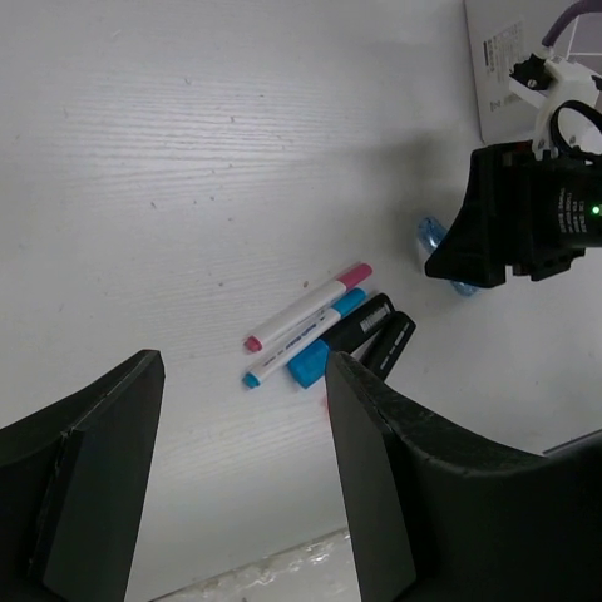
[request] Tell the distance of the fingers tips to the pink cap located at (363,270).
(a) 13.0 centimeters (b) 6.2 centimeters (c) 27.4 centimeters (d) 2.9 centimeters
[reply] (c)
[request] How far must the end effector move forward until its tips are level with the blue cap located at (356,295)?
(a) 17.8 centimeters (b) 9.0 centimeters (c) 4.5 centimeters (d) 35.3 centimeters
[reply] (a)
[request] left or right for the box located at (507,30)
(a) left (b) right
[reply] (b)
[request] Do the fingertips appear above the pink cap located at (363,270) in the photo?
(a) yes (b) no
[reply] (b)
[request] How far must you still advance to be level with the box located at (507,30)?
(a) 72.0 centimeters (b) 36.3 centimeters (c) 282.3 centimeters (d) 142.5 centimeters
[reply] (b)
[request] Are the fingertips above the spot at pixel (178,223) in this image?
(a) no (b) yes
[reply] (a)
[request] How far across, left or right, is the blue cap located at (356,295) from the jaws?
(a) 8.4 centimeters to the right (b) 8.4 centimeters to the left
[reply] (a)
